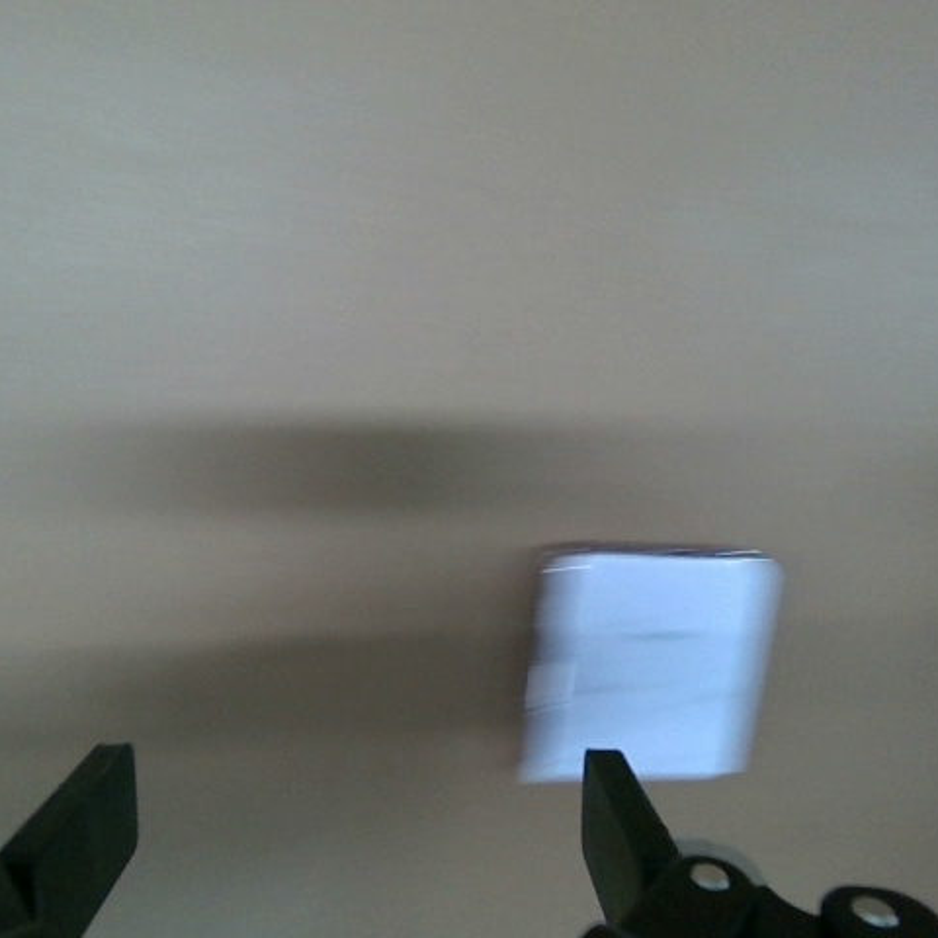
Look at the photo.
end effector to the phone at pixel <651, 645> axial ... 11 cm
